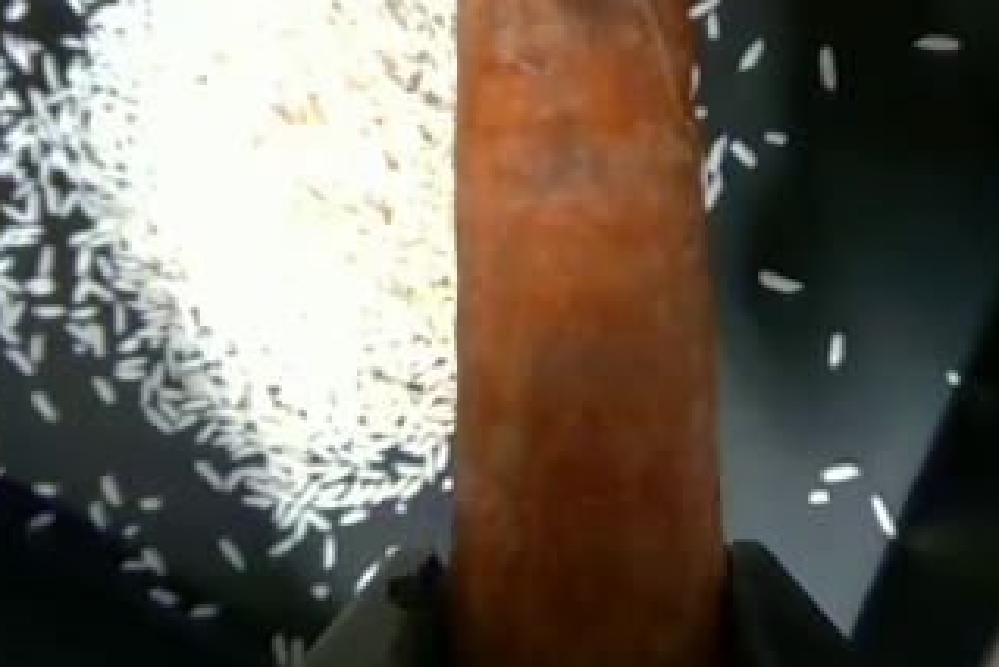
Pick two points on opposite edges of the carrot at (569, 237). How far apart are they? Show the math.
Actual size ≈ 2.1 cm
Opposite edges: (459, 236), (703, 239)
Size in pixels = √((703 − 459)² + (239 − 236)²) = 244 px
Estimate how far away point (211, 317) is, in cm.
19.6
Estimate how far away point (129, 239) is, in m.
0.200
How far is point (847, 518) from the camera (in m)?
0.169
